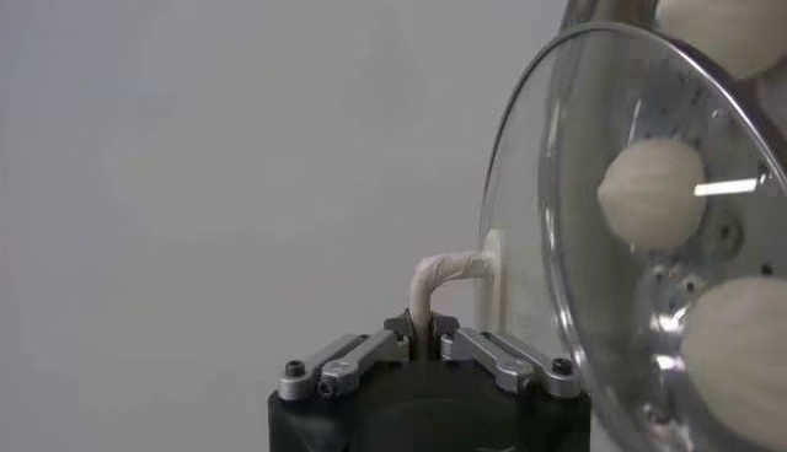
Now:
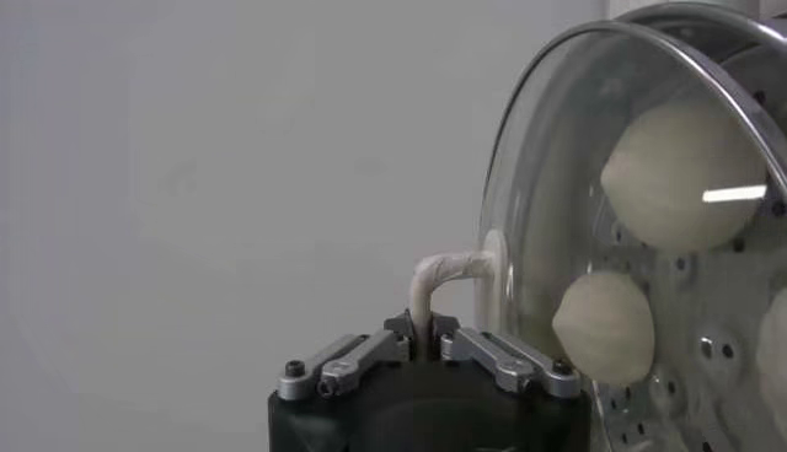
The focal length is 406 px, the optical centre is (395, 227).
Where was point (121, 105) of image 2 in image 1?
[152, 42]
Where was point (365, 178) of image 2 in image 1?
[393, 112]
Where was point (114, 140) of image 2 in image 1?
[147, 77]
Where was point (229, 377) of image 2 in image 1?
[263, 309]
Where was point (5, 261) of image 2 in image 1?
[47, 196]
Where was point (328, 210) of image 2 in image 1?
[357, 144]
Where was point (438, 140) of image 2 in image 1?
[464, 73]
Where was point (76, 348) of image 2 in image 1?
[115, 281]
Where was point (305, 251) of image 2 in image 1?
[335, 184]
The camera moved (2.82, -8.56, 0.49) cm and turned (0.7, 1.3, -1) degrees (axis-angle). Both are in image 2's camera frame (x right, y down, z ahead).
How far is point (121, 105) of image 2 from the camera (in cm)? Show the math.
In image 1: (152, 42)
Lens distortion: small
Corrected for the turn = (152, 42) rotated by (-0.7, -1.3, 1) degrees = (144, 41)
Parallax in y = 41 - 105 = -64 px
Pixels from centre = 41 - 227 = -186 px
Depth = (focal length × move down - pixels from centre × move ahead) / parallax = (406 × (-8.56) - (-186) × 0.49) / (-64) = (-3475.36 - (-91.14)) / (-64) = -3384.22 / (-64) = 52.9 cm
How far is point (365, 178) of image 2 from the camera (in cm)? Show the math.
In image 1: (393, 112)
Lens distortion: small
Corrected for the turn = (393, 112) rotated by (-0.7, -1.3, 1) degrees = (386, 117)
Parallax in y = 117 - 178 = -61 px
Pixels from centre = 117 - 227 = -110 px
Depth = (focal length × move down - pixels from centre × move ahead) / parallax = (406 × (-8.56) - (-110) × 0.49) / (-61) = (-3475.36 - (-53.9)) / (-61) = -3421.46 / (-61) = 56.1 cm
